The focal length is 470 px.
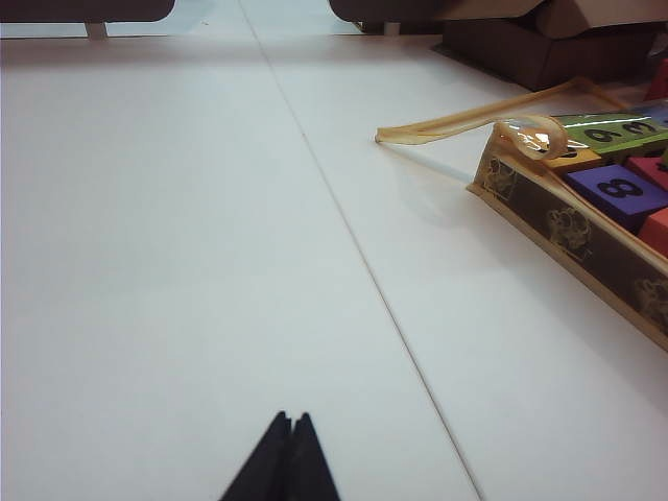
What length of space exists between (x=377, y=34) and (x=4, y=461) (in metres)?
0.694

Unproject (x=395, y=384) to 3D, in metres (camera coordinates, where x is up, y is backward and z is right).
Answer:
(-0.069, -0.243, 0.028)

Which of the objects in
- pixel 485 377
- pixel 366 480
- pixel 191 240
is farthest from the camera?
pixel 191 240

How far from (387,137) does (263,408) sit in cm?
30.1

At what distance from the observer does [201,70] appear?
21.84 inches

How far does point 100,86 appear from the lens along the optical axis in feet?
1.635

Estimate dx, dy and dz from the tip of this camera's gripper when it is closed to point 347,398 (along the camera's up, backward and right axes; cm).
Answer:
(-3.7, -13.9, 1.2)

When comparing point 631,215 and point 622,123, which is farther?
point 622,123

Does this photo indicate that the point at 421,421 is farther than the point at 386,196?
No

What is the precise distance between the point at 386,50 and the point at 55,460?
2.034ft

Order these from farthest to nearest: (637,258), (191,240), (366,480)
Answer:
(191,240)
(637,258)
(366,480)

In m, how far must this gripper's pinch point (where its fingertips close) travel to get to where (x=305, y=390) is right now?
0.145

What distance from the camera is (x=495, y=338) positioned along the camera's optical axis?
273mm

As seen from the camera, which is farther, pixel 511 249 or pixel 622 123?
pixel 622 123

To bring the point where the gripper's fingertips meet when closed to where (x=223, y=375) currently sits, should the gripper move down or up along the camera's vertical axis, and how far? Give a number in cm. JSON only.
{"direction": "down", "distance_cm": 2.6}

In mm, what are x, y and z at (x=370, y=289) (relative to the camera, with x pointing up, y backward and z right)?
(-25, -296, 19)

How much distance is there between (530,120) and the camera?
1.103 ft

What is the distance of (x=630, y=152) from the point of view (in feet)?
1.193

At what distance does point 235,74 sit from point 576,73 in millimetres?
419

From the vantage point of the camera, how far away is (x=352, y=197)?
14.70 inches

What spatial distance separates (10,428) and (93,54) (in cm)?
49.1

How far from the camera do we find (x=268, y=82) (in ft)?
1.779

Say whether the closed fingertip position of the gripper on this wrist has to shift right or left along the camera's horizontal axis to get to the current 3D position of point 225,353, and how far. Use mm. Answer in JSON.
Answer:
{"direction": "left", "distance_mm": 51}

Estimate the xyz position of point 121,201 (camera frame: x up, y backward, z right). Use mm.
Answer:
(34, -345, -158)

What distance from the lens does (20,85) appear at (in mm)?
485

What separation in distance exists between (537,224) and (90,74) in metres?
0.481

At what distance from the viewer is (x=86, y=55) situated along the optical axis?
561 millimetres
